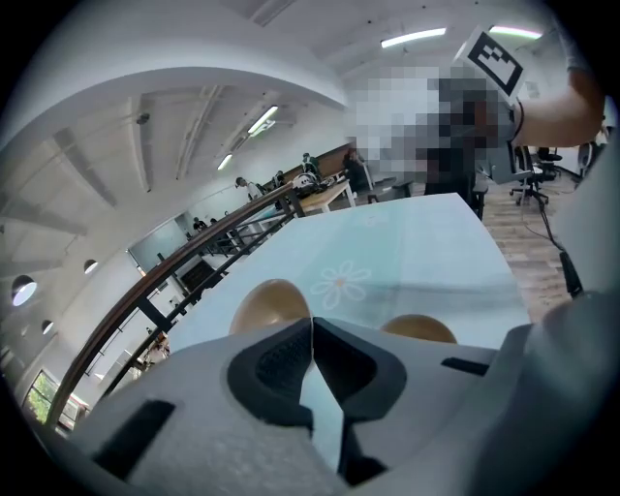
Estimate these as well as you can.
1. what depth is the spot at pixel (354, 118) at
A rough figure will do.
3.1 meters
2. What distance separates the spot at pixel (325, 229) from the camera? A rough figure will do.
0.7 meters
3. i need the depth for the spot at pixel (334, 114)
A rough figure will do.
3.3 meters
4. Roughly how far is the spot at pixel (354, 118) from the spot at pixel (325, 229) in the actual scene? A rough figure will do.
4.3 meters
